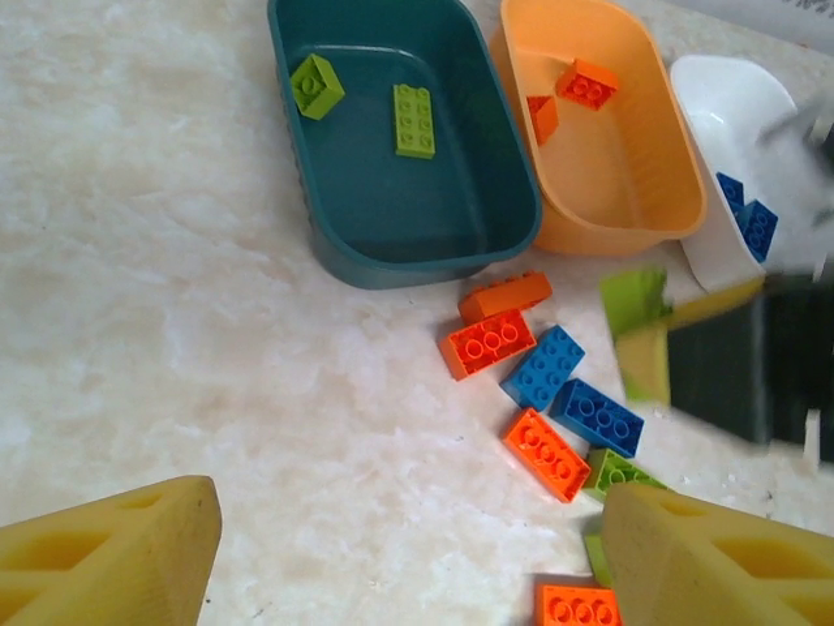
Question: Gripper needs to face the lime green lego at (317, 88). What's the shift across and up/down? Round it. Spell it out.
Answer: left: three inches, up: two inches

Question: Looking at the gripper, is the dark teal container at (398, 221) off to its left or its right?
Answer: left

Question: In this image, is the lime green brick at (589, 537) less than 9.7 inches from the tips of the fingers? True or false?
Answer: false

